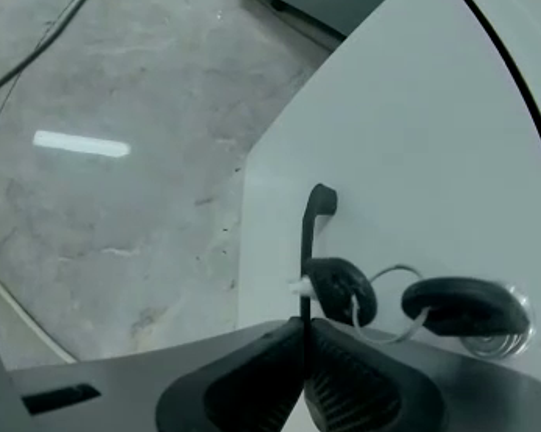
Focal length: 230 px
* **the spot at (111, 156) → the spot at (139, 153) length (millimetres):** 30
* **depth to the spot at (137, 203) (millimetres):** 236
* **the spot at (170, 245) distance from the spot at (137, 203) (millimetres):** 55
